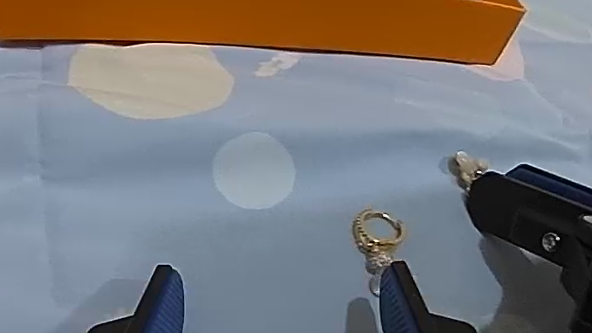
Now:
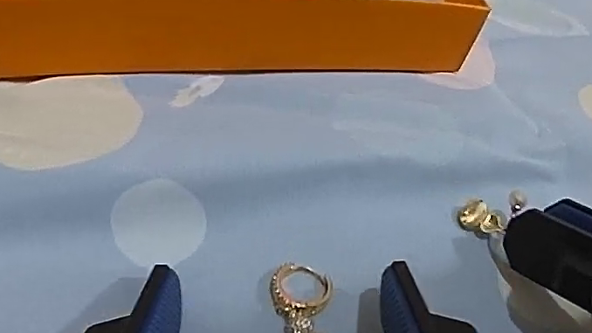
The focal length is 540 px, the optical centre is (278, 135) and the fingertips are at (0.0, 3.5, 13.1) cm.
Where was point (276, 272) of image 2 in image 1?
[358, 216]
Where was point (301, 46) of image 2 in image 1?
[367, 31]
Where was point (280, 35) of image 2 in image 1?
[347, 20]
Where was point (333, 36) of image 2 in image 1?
[391, 24]
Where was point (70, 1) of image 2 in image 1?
out of view
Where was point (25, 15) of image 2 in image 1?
out of view
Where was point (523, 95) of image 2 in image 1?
[549, 90]
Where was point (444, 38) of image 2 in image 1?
[485, 33]
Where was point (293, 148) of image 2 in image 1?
[364, 116]
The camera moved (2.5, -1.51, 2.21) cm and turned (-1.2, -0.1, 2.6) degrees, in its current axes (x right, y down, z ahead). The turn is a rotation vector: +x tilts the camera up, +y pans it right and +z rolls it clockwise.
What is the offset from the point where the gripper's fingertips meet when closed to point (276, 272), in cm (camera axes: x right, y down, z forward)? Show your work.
In image 1: (358, 216)
Lens distortion: small
Corrected for the turn = (358, 216) rotated by (1.2, 0.1, -2.6) degrees = (362, 201)
Parallax in x = 362 - 276 = 86 px
Pixels from centre = 362 - 278 = 84 px
Depth = (focal length * move right - pixels from centre * move ahead) / parallax = (540 * 2.5 - 84 * 2.21) / 86 = (1350 - 185.64) / 86 = 1164.36 / 86 = 13.5 cm
Right of the camera = (x - centre x) * depth / focal length = (276 - 278) * 13.5 / 540 = -0.1 cm
Down from the camera = (y - centre y) * depth / focal length = (272 - 135) * 13.5 / 540 = 3.4 cm
From the fingertips = (right, down, depth) - fingertips = (-0.1, 3.4, 13.5) - (0.0, 3.5, 13.1) = (-0.1, -0.1, 0.4) cm
Would closing now pinch that exact spot? yes
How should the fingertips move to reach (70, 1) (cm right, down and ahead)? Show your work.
In image 1: out of view, so can't triangulate
Depth ~ 14.2 cm
Right of the camera ~ -5.9 cm
Down from the camera ~ -3.8 cm
From the fingertips = (right, down, depth) - fingertips = (-5.9, -3.8, 14.2) - (0.0, 3.5, 13.1) = (-5.9, -7.3, 1.1) cm
Would closing now pinch that exact spot? no
